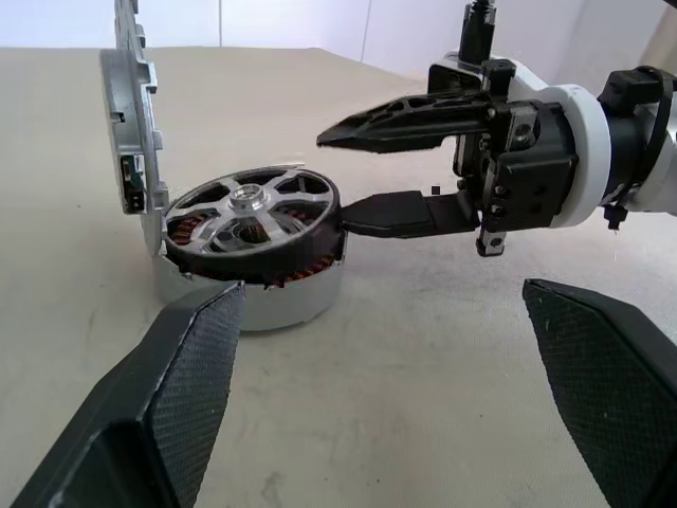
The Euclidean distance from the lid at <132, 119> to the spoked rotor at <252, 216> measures 63 millimeters.
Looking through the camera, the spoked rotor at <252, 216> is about 182 millimeters away.
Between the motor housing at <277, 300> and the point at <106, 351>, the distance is 68 millimeters.
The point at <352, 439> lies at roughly 144 millimeters from the camera.
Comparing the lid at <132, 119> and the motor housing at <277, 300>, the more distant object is the motor housing.
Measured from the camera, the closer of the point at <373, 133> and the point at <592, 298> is the point at <592, 298>.
